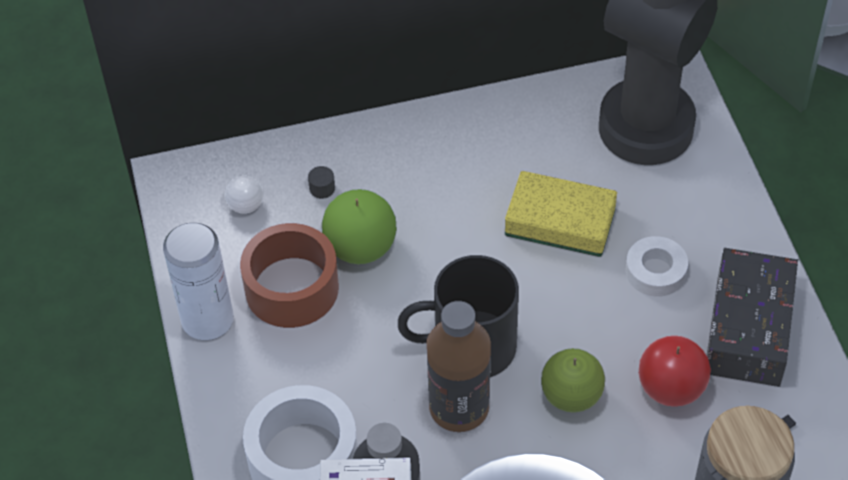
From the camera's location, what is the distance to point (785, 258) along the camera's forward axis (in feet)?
5.519

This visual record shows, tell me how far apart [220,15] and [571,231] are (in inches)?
17.42

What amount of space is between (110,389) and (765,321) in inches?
53.83

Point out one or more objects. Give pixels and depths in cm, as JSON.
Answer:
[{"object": "cap", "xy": [321, 182], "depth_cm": 178.2}]

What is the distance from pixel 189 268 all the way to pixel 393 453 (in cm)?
28.1

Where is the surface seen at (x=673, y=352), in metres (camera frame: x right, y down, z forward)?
(0.236, 0.106, 1.599)

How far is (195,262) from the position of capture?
158.8 cm

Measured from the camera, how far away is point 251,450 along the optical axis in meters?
1.564

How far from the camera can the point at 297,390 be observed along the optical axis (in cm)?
160.1

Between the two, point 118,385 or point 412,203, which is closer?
point 412,203

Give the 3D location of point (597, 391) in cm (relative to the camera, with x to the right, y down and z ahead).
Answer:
(16.4, 14.4, 160.4)

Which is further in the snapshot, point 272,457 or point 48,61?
point 48,61

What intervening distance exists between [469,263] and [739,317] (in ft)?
0.877

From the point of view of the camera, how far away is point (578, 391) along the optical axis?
5.232 feet

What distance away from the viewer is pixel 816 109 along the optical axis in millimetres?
3024

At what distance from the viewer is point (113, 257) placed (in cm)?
286.5

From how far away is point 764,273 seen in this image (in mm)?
1672
